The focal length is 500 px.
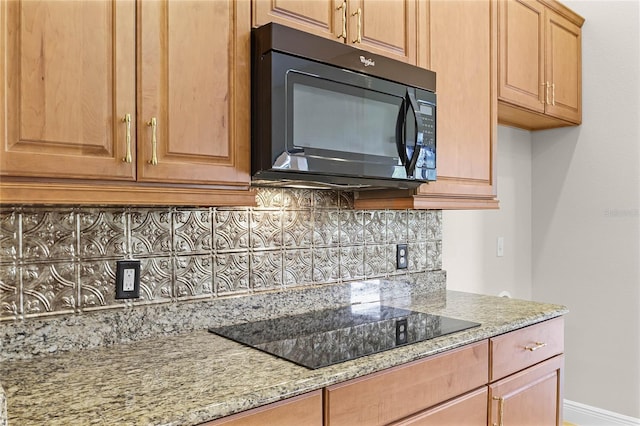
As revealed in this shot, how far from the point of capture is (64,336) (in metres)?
1.35

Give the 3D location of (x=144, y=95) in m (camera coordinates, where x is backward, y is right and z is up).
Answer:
(-1.23, -0.43, 0.29)

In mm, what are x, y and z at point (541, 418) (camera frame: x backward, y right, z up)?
(-1994, 883, -820)

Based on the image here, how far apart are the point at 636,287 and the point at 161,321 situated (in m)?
2.50

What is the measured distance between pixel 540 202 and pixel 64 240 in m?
2.70

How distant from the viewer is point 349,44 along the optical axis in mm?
1661

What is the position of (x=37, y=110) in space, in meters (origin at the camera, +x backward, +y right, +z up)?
(-1.08, -0.61, 0.22)

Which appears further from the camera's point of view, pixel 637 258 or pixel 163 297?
pixel 637 258

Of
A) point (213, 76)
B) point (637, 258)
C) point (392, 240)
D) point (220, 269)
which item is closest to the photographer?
point (213, 76)

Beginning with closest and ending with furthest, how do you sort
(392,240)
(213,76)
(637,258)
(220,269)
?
(213,76)
(220,269)
(392,240)
(637,258)

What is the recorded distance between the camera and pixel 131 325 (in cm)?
147

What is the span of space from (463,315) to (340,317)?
1.52ft

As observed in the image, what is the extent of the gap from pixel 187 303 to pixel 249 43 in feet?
2.69

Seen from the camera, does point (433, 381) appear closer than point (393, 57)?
Yes

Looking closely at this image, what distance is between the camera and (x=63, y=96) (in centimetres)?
112

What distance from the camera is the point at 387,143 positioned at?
170 centimetres

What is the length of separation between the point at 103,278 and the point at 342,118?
2.81ft

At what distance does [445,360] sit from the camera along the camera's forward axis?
1.52 metres

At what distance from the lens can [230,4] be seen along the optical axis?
4.55 ft

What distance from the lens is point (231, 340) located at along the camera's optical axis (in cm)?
149

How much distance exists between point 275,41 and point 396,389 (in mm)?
1020

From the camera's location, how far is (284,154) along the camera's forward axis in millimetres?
1416

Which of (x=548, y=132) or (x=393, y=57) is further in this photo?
(x=548, y=132)
